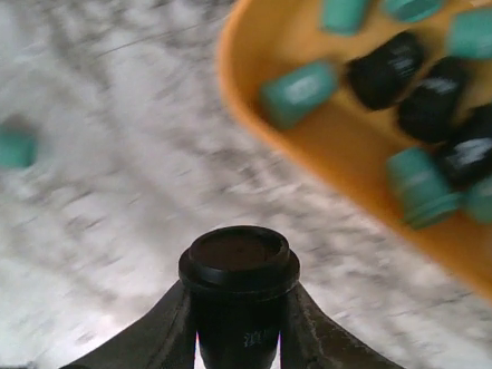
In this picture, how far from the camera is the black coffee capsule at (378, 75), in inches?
Roughly 10 inches from the viewpoint.

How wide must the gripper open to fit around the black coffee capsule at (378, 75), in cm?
Probably around 3 centimeters.

